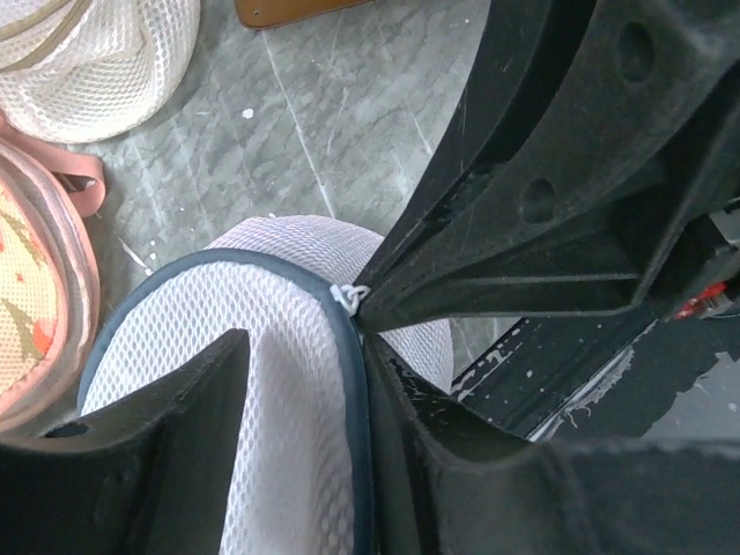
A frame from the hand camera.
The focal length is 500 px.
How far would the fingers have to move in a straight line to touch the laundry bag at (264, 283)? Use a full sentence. From the fingertips, the distance to the laundry bag at (264, 283) comes to 22 millimeters.
